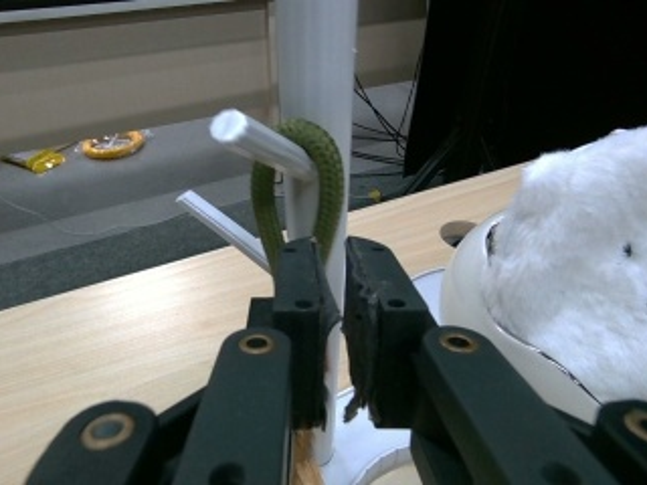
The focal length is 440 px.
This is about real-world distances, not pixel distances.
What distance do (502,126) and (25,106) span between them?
55.85 inches

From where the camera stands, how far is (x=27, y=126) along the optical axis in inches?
48.17

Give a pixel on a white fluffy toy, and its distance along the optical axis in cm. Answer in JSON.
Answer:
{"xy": [635, 251], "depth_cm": 20.6}

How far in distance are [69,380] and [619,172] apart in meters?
0.329

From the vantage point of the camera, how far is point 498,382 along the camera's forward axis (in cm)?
6.3

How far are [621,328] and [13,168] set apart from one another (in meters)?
2.217

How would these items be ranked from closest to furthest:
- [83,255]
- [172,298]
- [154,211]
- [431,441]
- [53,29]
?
[431,441], [172,298], [53,29], [83,255], [154,211]

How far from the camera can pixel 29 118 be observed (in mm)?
1216

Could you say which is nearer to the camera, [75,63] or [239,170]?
[75,63]

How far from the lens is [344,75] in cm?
11.0

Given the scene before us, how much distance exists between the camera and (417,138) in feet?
4.787

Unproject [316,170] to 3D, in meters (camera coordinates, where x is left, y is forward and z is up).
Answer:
(0.002, 0.098, 0.016)

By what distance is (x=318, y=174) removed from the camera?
0.098 metres

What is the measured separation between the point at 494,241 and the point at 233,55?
1383 millimetres

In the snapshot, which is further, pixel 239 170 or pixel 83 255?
pixel 239 170

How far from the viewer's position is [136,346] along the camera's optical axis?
304 millimetres

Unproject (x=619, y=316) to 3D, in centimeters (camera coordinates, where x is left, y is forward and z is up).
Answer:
(-13.3, 20.6, -3.3)

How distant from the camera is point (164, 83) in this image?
134.6 centimetres
